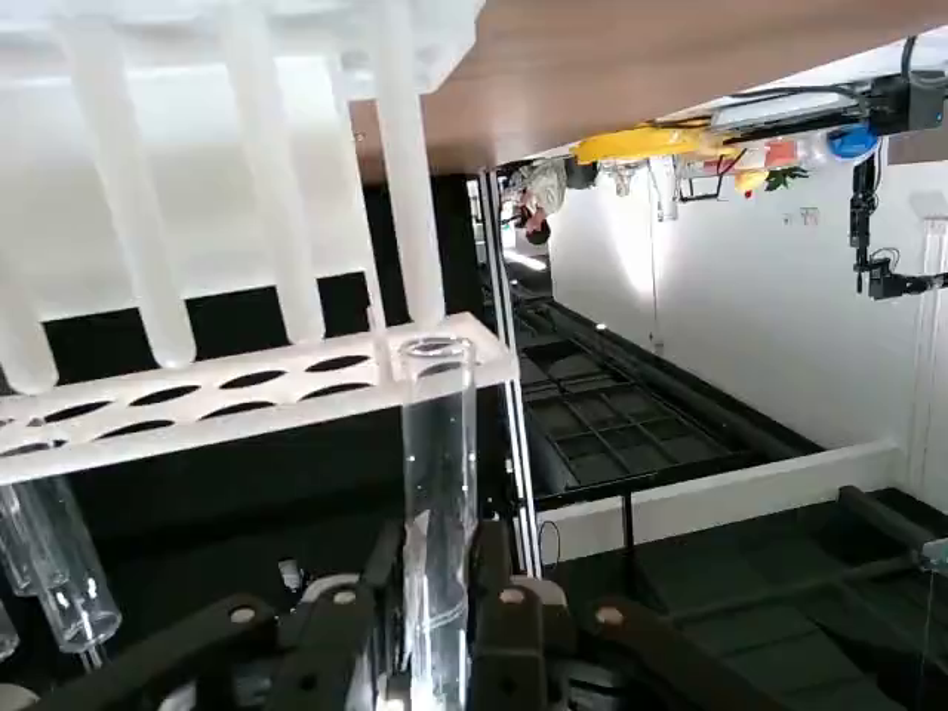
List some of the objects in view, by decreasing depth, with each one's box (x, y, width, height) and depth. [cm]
1. yellow plastic bag: [572, 126, 166, 38], 72.4 cm
2. white test tube rack: [0, 0, 518, 484], 11.8 cm

